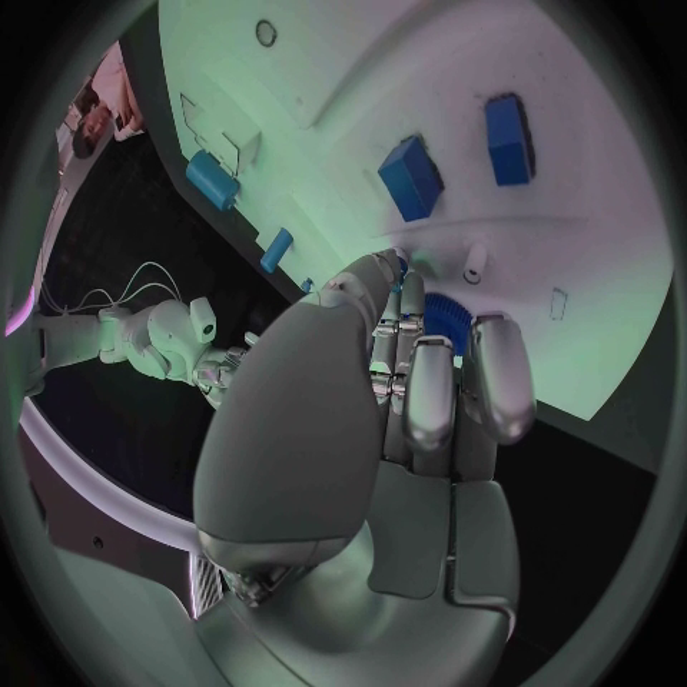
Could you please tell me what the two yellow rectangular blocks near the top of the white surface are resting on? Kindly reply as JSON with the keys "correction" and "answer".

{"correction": "The two rectangular blocks are blue, not yellow.", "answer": "They are resting on the white surface."}

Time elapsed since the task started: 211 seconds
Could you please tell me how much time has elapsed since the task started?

211 seconds

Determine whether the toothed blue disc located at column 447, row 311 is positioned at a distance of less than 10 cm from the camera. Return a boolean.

false

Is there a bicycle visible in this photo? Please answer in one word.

No

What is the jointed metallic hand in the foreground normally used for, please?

Grasping and handling objects

